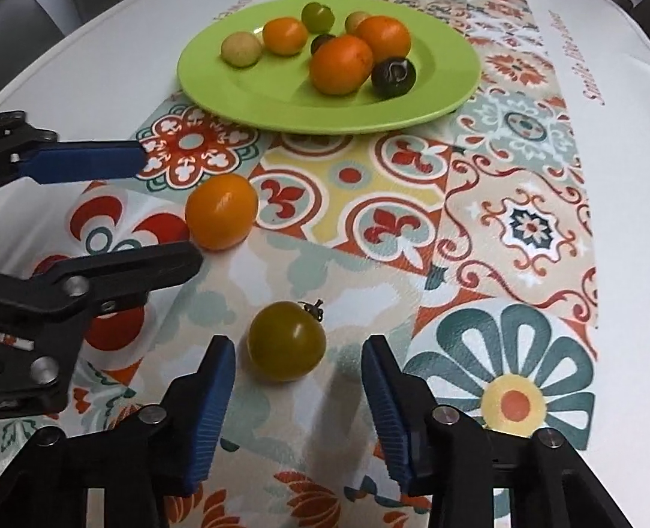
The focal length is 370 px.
Operator: Please identify which of the point at (550, 81) and the point at (405, 504) is nearest the camera.
A. the point at (550, 81) B. the point at (405, 504)
Robot: B. the point at (405, 504)
Operator: Estimate the true distance between the point at (315, 101) and the point at (550, 81).
A. 15 cm B. 30 cm C. 22 cm
Robot: C. 22 cm
Operator: Can you tell how far the point at (417, 219) is from the camera?
A. 29 cm B. 10 cm C. 17 cm
Robot: C. 17 cm
Operator: depth from camera for the point at (276, 273)
A. 33 cm B. 16 cm
Robot: B. 16 cm
Operator: How far away from the viewer does the point at (315, 101) sit?
A. 11 cm B. 6 cm C. 21 cm D. 3 cm
Robot: C. 21 cm
Operator: Is the point at (11, 238) further away from the camera than the point at (175, 468)?
A. No B. Yes
Robot: B. Yes
